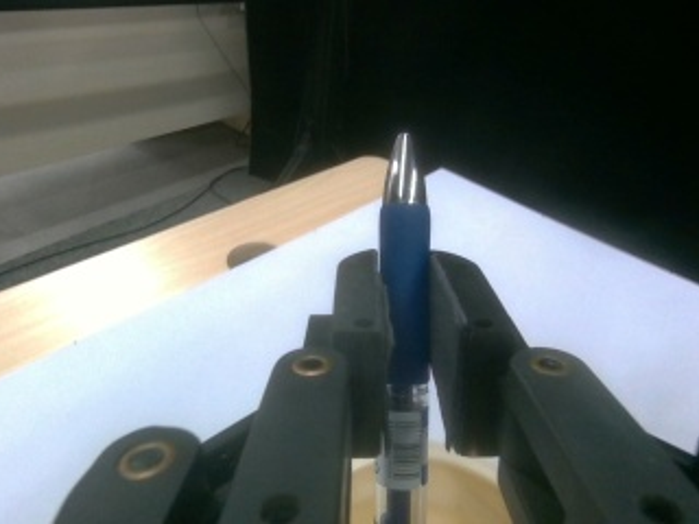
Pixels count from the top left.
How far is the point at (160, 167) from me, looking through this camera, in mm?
I'd estimate 1824 mm.
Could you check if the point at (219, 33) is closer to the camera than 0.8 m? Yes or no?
no
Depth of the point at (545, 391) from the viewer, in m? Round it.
Somewhere near 0.06 m.
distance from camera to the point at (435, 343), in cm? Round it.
Close to 9 cm.
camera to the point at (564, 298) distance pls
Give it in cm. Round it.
Approximately 37 cm.
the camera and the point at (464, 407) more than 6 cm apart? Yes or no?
yes
